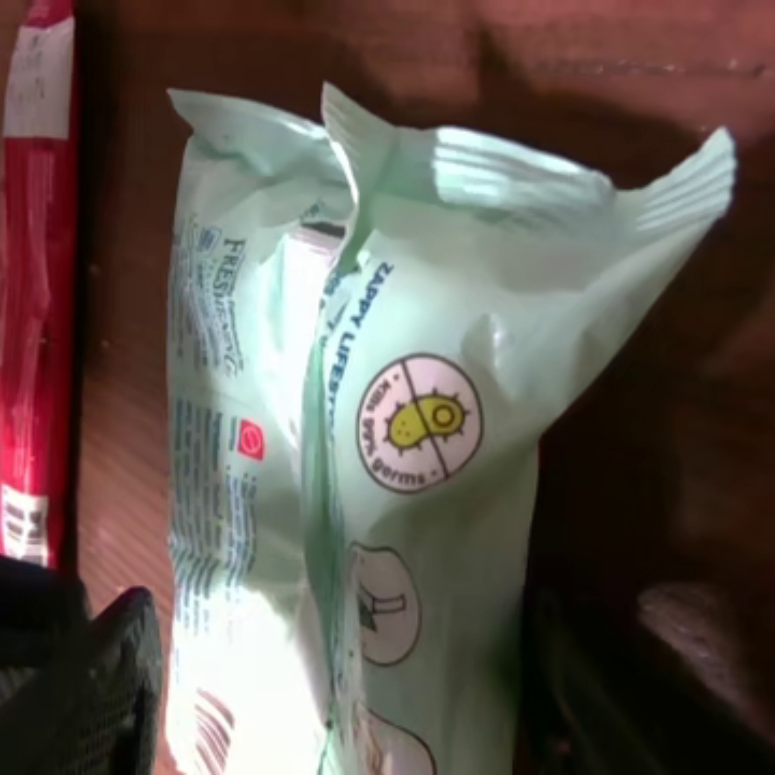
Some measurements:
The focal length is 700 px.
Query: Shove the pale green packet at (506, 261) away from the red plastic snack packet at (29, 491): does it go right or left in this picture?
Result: right
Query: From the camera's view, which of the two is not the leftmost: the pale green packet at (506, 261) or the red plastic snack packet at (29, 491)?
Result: the pale green packet
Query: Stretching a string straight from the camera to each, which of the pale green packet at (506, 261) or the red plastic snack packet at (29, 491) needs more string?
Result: the red plastic snack packet
